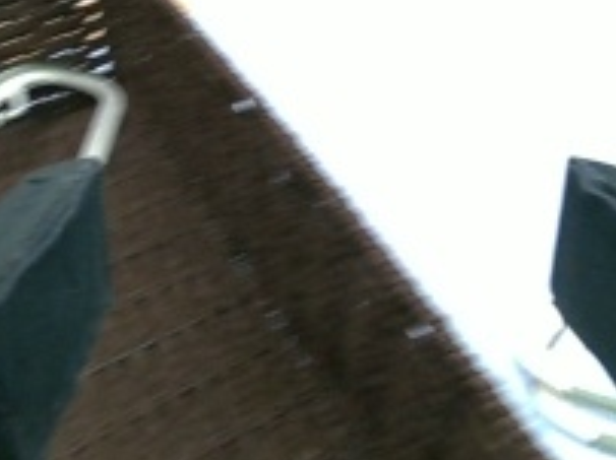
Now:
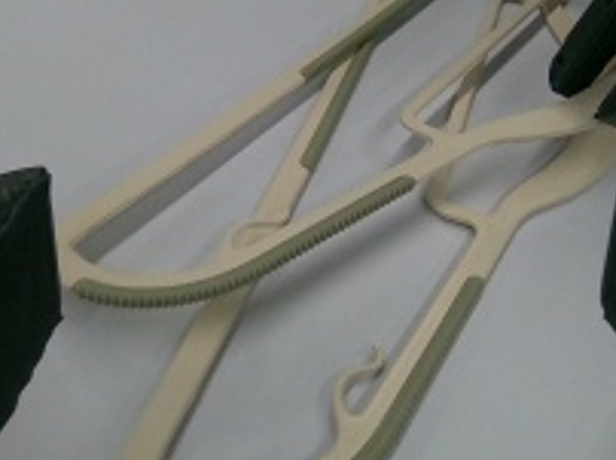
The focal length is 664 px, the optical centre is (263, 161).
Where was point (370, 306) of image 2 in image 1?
out of view
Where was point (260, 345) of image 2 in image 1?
hidden
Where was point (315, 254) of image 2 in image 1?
out of view
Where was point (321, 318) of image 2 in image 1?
out of view
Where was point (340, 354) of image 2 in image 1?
out of view
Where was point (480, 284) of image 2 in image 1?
out of view
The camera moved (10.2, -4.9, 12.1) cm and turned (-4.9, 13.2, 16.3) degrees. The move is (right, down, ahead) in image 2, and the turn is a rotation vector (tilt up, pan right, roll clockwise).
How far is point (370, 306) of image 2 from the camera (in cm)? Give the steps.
Match in image 1: out of view, so can't triangulate
Estimated depth ≈ 22.8 cm
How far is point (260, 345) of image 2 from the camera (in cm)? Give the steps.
Match in image 1: hidden, so can't triangulate
Estimated depth ≈ 21.9 cm
